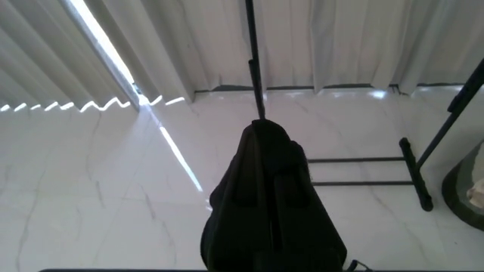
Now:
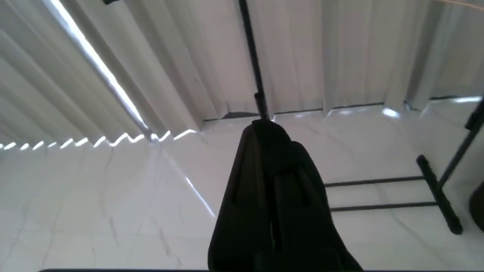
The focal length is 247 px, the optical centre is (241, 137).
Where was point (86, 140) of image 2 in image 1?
[72, 104]
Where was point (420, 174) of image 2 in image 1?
[401, 155]
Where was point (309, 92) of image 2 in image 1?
[303, 69]
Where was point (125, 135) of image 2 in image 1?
[115, 100]
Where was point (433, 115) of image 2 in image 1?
[420, 100]
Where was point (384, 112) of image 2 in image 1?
[373, 94]
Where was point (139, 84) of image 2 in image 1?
[130, 47]
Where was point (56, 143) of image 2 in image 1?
[40, 105]
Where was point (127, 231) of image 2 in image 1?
[113, 195]
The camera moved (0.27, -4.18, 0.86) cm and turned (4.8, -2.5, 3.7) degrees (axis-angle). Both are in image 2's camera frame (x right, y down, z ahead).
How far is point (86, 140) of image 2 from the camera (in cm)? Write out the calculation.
In image 1: (72, 104)
Lens distortion: small
With the camera's turn undone = (72, 104) rotated by (-4.8, 2.5, -3.7) degrees = (87, 136)
Disparity in y = 136 − 140 = -4 px, too small to triangulate
Depth by eye ≈ 206.4 cm
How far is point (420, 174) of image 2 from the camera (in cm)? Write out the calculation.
In image 1: (401, 155)
Lens distortion: small
With the camera's turn undone = (401, 155) rotated by (-4.8, 2.5, -3.7) degrees = (420, 166)
Disparity in y = 166 − 174 = -8 px, too small to triangulate
Depth by eye ≈ 124.0 cm
